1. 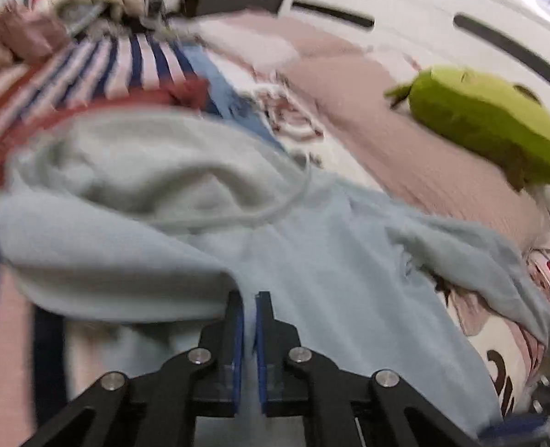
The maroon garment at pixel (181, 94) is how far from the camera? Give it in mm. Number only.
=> 220
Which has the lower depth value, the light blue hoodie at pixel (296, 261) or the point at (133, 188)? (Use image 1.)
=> point at (133, 188)
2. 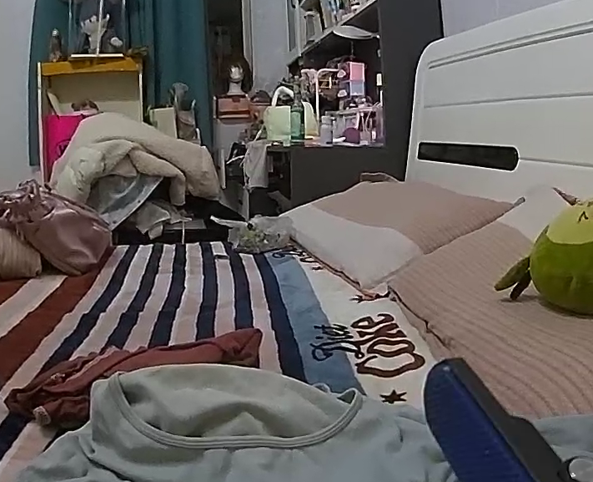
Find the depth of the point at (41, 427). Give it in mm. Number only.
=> 505
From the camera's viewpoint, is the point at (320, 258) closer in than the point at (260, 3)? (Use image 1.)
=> Yes.
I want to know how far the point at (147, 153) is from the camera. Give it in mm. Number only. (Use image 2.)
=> 1930
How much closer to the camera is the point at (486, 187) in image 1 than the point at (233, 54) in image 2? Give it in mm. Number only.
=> 2811
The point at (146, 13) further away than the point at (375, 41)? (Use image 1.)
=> Yes.
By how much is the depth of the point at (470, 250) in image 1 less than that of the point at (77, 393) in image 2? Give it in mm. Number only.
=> 255
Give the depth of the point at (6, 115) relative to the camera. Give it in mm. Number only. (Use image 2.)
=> 2833
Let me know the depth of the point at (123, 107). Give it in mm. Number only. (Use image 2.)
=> 2842
